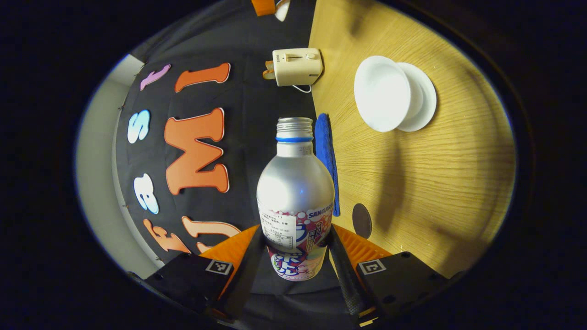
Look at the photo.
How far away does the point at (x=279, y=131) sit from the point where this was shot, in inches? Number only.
4.1
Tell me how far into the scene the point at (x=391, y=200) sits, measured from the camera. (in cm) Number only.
17.8
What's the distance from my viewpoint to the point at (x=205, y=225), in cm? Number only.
56.6
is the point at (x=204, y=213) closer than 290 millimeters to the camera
no
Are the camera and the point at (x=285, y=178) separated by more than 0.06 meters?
yes
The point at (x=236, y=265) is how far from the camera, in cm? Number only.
6.9
